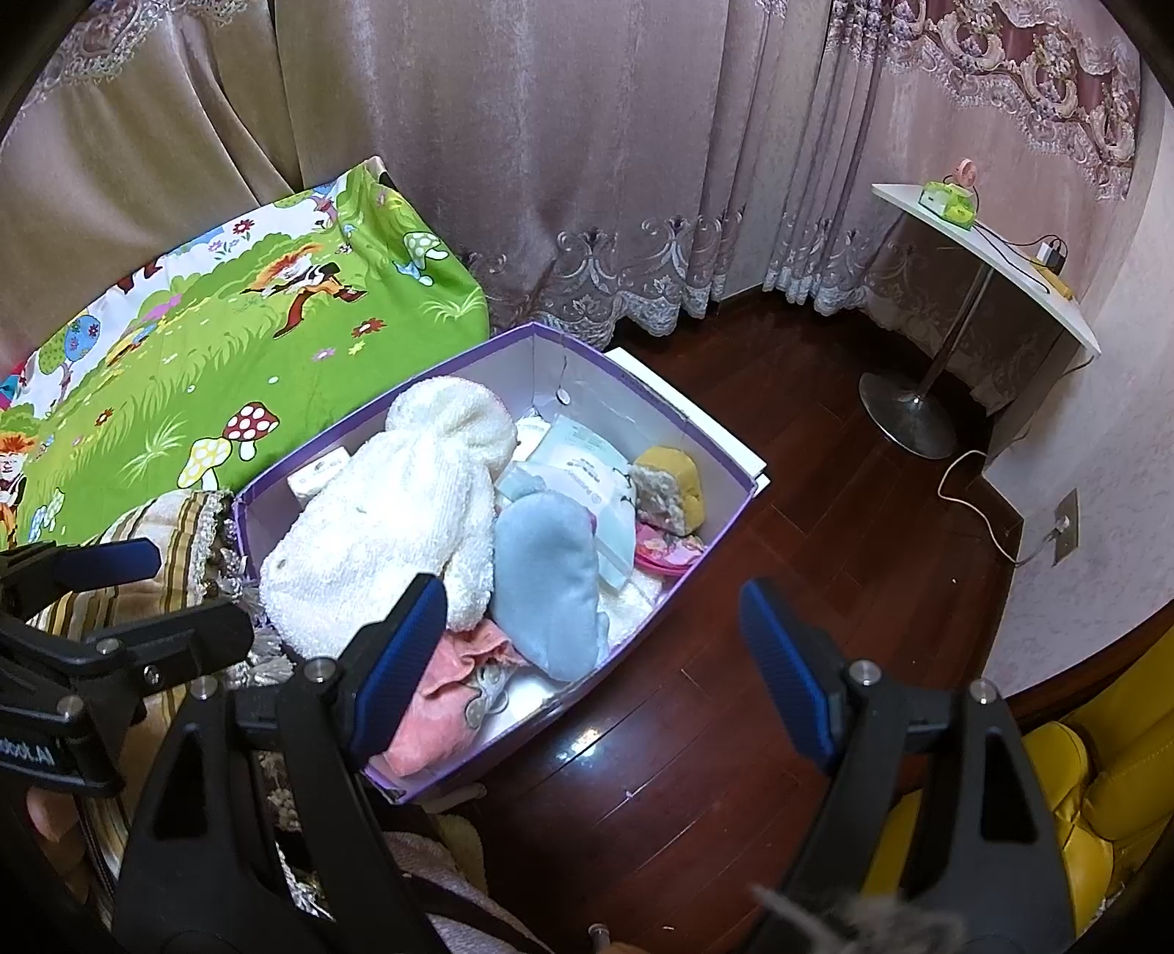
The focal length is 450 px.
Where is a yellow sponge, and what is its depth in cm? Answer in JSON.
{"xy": [666, 478], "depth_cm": 33.6}
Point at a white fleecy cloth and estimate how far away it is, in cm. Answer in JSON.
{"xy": [409, 505], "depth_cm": 24.7}
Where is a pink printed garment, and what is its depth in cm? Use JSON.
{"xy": [467, 674], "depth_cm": 24.0}
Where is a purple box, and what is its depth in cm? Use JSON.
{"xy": [532, 365], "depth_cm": 42.5}
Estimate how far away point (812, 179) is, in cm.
119.8
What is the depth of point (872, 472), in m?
1.115
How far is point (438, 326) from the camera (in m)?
0.395
